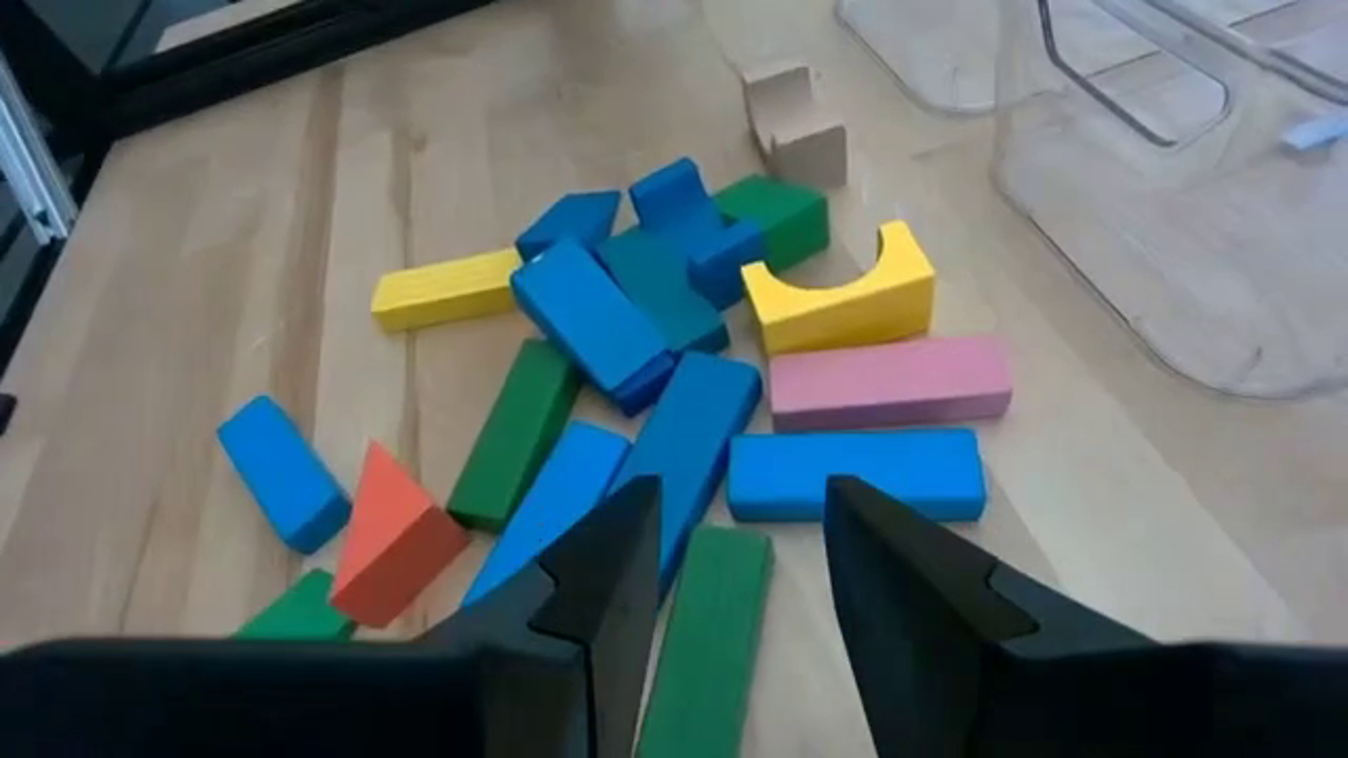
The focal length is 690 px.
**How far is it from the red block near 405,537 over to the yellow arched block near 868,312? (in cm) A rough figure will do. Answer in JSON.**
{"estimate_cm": 17}

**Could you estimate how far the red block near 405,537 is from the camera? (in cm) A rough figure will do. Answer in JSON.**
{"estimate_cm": 22}

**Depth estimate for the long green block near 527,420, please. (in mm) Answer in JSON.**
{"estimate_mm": 250}

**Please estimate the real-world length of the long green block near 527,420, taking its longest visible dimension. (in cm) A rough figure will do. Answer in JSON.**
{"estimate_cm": 7}

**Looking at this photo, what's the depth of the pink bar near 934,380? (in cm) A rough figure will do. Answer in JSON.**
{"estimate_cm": 22}

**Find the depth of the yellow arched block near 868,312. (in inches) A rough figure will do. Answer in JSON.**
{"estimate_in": 9}

